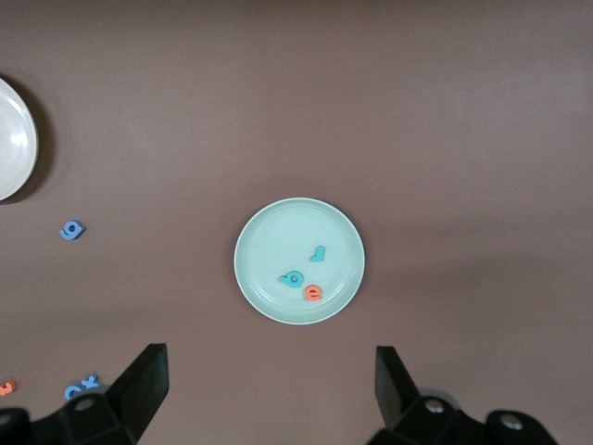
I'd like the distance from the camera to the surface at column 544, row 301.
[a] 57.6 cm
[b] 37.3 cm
[a]
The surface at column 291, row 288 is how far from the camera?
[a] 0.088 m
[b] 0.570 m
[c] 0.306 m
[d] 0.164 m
[b]
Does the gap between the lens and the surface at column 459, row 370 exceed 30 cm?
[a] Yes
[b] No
[a]
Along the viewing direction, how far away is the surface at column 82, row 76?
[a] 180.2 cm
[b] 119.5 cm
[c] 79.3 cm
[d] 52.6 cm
[d]
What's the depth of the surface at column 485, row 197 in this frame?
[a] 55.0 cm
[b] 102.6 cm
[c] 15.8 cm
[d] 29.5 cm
[a]
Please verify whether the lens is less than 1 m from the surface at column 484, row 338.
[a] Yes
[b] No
[a]
